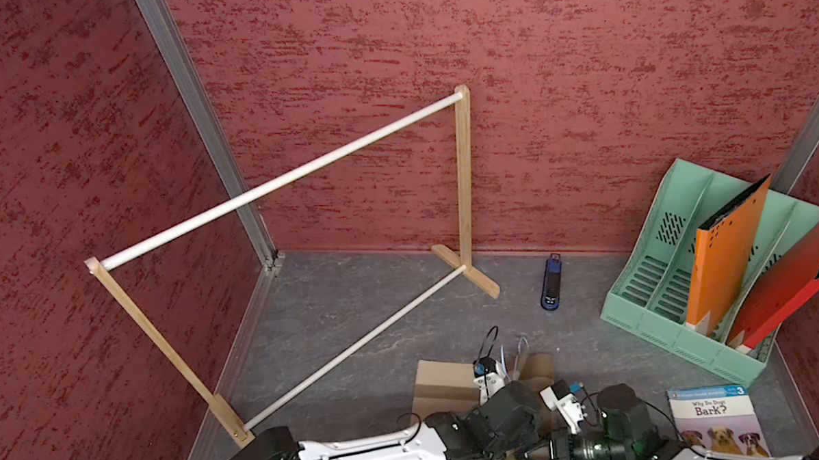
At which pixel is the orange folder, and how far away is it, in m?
(721, 251), 0.872 m
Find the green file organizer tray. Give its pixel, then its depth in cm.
(648, 293), 115.1 cm
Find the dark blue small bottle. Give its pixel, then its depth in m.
(550, 298), 1.120 m
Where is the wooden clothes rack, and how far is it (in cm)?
(240, 430), 89.6 cm
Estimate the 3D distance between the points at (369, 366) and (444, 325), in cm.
18.5
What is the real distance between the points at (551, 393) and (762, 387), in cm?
49.9
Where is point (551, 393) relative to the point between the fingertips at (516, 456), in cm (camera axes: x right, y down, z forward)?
5.9, -10.3, 0.4
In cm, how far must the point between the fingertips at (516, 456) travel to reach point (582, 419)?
12.5
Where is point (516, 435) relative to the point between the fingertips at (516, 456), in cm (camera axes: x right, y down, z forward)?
-0.9, -7.4, -14.3
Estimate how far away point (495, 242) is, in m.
1.25
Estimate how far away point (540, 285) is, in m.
1.18
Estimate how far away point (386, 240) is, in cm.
124.4
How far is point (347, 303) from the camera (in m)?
1.14
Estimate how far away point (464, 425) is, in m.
0.66
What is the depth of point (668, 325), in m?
1.00
